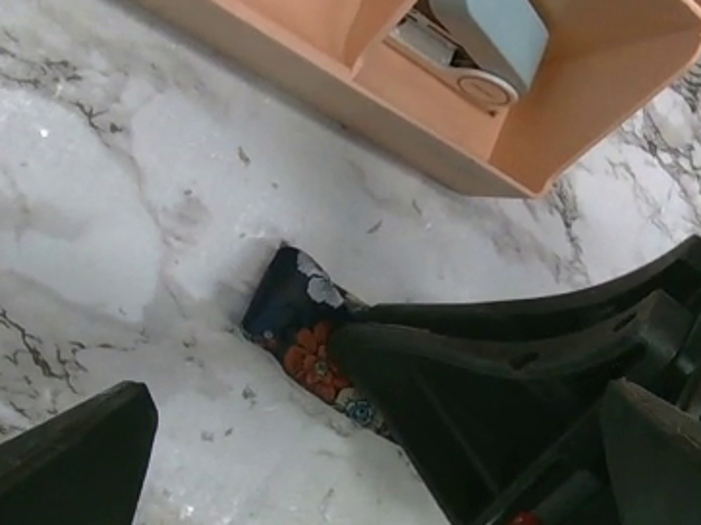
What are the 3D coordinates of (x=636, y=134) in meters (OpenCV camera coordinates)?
(0.130, -0.058, 0.337)

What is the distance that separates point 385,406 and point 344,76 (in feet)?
0.343

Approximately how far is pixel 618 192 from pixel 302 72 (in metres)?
0.171

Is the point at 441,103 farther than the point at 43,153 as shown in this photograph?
Yes

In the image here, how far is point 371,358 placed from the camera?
0.244 meters

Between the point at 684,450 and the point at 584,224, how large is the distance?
9.32 inches

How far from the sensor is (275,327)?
25.7 cm

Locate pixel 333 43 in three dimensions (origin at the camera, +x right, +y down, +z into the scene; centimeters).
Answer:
(-0.5, -6.8, 23.9)

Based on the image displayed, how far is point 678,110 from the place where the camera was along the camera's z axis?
0.348m

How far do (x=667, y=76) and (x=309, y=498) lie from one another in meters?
0.193

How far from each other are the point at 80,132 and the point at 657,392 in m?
0.180

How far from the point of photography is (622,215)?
1.110 ft

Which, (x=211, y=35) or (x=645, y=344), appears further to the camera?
(x=211, y=35)

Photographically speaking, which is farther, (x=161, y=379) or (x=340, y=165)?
(x=340, y=165)

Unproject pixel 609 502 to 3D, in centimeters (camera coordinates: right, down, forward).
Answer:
(6.8, 6.3, 19.2)

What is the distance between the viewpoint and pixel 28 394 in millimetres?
236

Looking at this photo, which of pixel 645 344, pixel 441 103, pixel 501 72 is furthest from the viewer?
pixel 441 103

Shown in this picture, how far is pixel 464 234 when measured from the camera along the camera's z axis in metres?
0.301

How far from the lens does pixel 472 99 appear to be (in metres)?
0.289

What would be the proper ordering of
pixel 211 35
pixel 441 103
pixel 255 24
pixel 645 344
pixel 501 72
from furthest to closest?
pixel 441 103 → pixel 501 72 → pixel 211 35 → pixel 255 24 → pixel 645 344

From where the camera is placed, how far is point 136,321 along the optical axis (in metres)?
0.248

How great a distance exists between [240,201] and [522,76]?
106 mm

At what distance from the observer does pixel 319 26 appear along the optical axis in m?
0.238
